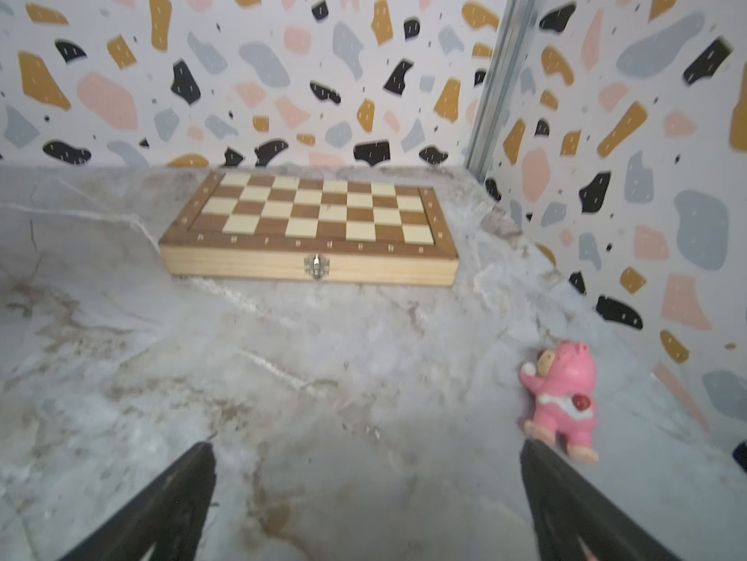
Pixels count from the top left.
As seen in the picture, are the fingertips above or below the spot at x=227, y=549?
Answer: above
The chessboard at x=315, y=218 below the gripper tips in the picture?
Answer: no
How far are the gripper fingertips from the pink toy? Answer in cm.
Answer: about 14.3 cm
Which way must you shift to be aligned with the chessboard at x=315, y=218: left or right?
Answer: left
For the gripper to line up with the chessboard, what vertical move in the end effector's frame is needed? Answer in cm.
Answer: 0.7 cm up
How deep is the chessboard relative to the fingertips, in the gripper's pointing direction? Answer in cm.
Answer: about 21.4 cm
